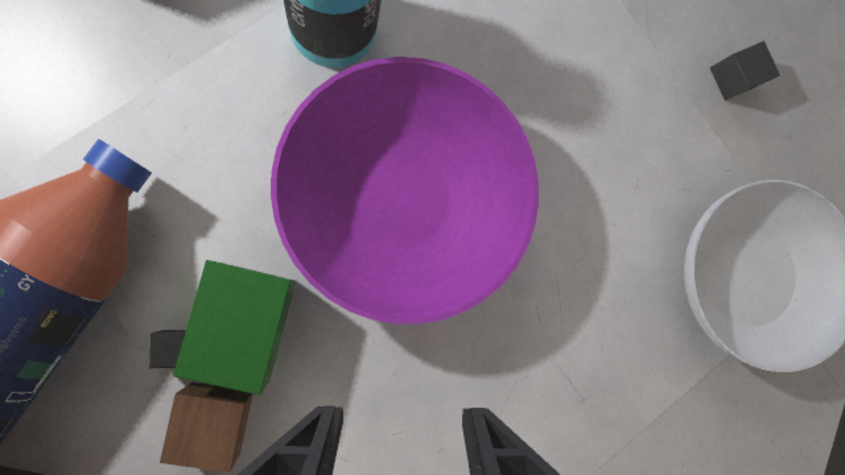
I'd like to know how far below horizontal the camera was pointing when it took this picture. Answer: 80°
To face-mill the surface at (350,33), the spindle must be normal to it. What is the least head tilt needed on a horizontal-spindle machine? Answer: 0°
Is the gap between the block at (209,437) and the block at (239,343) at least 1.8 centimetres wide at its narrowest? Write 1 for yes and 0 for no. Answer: 0
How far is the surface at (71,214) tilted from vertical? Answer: 56°
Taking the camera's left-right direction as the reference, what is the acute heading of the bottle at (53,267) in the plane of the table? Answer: 57°
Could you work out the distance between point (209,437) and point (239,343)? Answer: 5.2 centimetres
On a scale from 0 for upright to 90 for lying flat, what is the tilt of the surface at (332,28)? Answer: 0°
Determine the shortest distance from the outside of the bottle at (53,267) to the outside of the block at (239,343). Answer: 4.1 centimetres
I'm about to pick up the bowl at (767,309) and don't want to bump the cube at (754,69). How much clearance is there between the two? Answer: 6.0 centimetres
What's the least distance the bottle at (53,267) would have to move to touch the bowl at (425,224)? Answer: 6.4 centimetres
